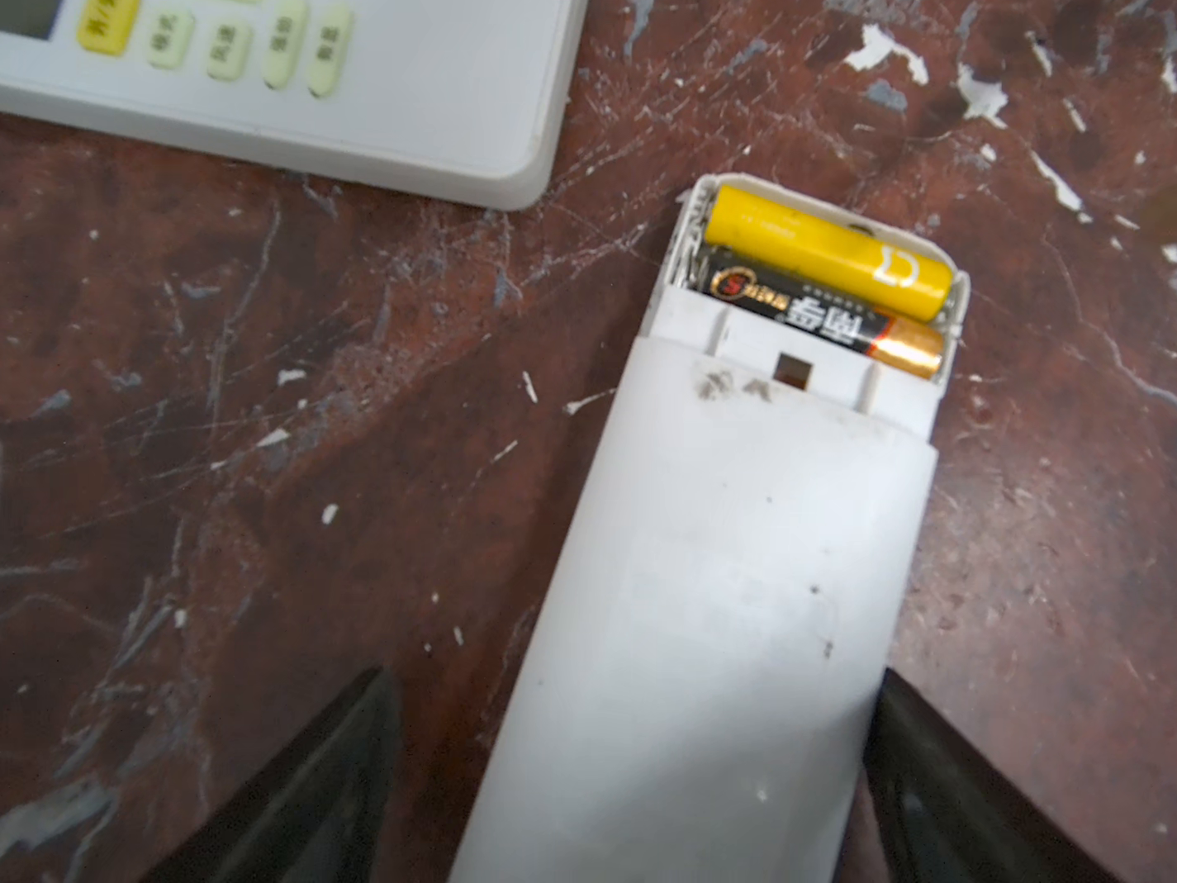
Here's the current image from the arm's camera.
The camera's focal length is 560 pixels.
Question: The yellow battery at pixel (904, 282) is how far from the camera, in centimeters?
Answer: 9.3

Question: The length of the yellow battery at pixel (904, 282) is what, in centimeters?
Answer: 4.1

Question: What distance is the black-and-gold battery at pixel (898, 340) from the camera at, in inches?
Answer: 3.6

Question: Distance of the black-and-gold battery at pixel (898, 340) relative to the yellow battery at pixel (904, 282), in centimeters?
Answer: 0.9

